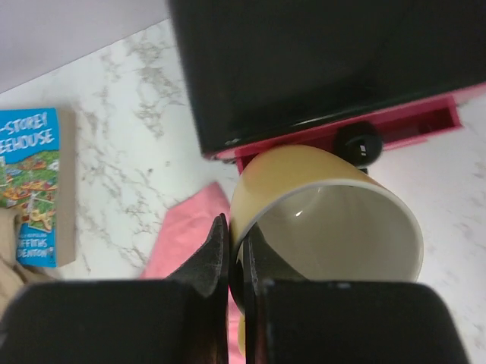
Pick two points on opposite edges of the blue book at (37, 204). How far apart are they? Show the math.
True span: about 19.4 cm
Edge pixels: (37, 109), (37, 265)
Span in pixels = 265 - 109 = 156 px
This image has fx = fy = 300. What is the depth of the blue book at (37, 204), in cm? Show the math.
Distance = focal length * true span / span in pixels = 300 * 19.4 / 156 = 37.3 cm
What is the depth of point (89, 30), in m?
0.342
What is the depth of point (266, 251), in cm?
9.9
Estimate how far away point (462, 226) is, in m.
0.314
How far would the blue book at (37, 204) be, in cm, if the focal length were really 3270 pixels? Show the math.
Distance = focal length * true span / span in pixels = 3270 * 19.4 / 156 = 406.7 cm
